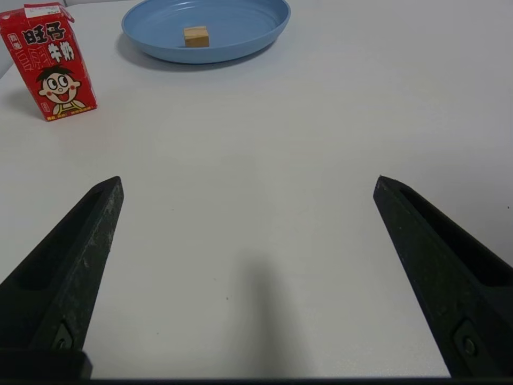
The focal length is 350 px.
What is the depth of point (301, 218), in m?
0.221
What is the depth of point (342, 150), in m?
0.264
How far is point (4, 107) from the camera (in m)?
0.343
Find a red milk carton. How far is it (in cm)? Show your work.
Pixel: (46, 62)
Edges: (17, 68), (80, 51)
Apparent span = √((80 − 17)² + (68 − 51)²) = 65 px
Actual span ≈ 5.2 cm
Distance from the camera = focal length × actual span ÷ apparent span = 350 × 5.2 ÷ 65 = 28.0 cm
